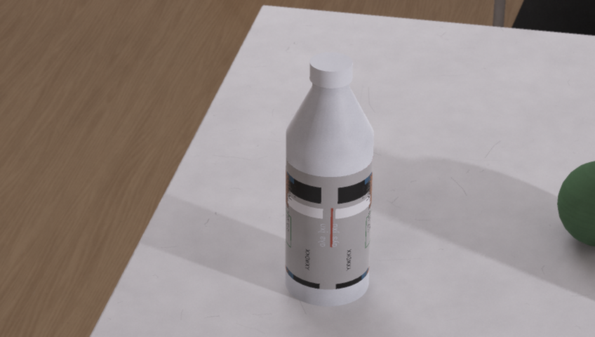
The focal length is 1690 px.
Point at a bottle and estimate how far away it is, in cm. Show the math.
Pixel: (328, 189)
Edges: (325, 305), (332, 52)
Apparent size = sqrt((332 - 325)^2 + (305 - 52)^2) = 253 px
Physical size: about 19.1 cm
Depth = focal length * physical size / apparent size = 1690 * 19.1 / 253 = 127.6 cm
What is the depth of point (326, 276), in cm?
122.5
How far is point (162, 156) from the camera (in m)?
2.991
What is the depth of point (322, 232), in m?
1.206
